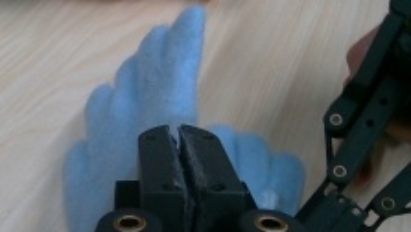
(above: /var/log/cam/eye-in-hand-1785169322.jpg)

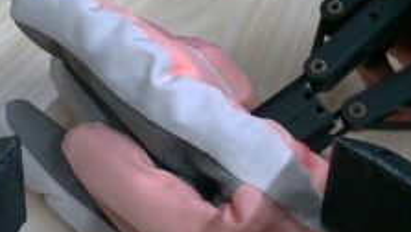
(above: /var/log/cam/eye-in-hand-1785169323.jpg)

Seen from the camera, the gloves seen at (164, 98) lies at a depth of 96 millimeters.
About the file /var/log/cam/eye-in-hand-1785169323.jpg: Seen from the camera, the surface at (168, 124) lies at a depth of 105 millimeters.
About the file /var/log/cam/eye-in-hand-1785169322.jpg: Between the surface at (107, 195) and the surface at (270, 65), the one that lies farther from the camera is the surface at (270, 65).
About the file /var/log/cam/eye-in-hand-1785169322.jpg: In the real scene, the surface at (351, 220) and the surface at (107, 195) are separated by 103 millimeters, point to point.
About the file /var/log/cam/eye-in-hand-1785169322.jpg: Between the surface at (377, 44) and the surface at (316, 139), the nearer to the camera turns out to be the surface at (377, 44).
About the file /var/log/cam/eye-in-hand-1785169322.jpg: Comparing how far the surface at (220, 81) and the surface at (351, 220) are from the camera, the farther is the surface at (220, 81).
